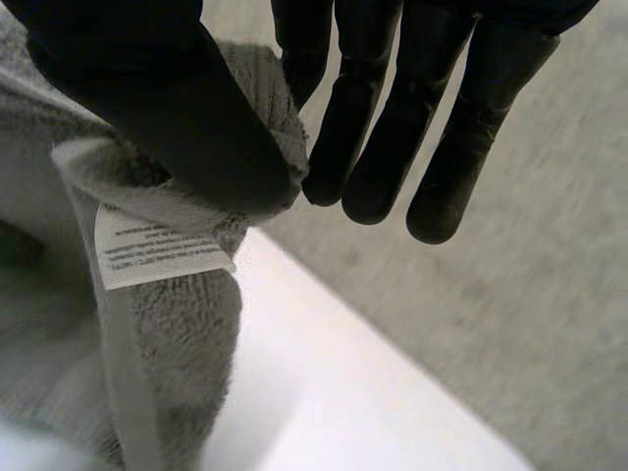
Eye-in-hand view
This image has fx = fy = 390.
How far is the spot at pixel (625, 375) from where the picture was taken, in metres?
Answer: Approximately 0.559 m.
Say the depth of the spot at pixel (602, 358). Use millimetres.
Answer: Roughly 565 mm.
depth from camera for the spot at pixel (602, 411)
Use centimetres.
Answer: Depth: 57.3 cm.
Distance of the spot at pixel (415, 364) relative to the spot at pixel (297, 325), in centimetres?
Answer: 23.2 cm or so.
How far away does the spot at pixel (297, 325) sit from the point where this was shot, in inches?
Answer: Estimated at 22.0 in.
